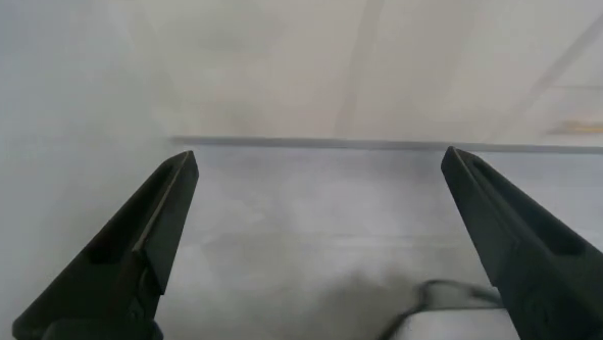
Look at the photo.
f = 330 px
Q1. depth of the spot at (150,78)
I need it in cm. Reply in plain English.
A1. The spot at (150,78) lies at roughly 56.4 cm from the camera.

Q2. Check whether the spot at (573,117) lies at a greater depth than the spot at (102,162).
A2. Yep

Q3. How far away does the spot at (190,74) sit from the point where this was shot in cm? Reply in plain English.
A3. The image puts the spot at (190,74) at a depth of 56.4 cm.

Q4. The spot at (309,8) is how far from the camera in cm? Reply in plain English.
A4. The distance from the camera to the spot at (309,8) is 46.7 cm.

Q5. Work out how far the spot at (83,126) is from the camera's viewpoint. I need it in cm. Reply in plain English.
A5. The distance from the camera to the spot at (83,126) comes out to 41.8 cm.

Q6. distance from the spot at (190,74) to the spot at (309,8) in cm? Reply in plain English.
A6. A string stretched from the spot at (190,74) to the spot at (309,8) would measure 22.9 cm.

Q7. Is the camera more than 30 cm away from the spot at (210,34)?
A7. Yep

